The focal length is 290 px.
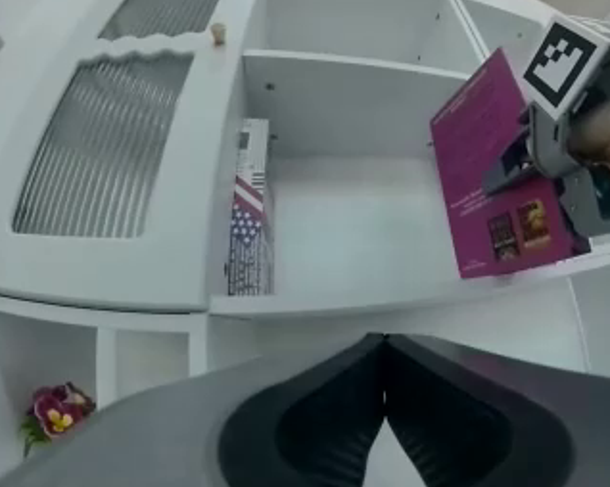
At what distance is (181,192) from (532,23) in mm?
855

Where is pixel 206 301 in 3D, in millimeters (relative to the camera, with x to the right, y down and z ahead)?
(-85, 50, 253)

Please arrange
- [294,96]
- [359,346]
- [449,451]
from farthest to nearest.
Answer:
[294,96] > [359,346] > [449,451]

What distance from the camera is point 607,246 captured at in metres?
0.279

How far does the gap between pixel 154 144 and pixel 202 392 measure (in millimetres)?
291

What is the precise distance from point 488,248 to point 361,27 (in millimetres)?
603

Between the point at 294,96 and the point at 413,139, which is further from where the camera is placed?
the point at 413,139

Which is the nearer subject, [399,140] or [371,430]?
[371,430]

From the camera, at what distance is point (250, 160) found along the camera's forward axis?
1.257 feet

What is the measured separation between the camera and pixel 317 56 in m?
0.349

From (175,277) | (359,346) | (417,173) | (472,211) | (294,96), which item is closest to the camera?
(359,346)

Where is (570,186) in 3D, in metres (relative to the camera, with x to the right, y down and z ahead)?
(0.190, -0.036, 0.151)

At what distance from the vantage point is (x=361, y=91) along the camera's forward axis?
1.311ft

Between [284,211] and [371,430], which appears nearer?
[371,430]

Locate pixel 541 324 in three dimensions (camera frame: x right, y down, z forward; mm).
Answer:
(486, 196, 484)

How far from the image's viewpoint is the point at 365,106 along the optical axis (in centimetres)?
43.4

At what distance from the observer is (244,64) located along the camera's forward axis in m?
0.360

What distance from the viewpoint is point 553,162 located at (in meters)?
0.149

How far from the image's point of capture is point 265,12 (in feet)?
1.596

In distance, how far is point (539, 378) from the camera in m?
0.059

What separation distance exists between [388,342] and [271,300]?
0.563ft

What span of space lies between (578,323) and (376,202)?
54.9cm

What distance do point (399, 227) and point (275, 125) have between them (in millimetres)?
304
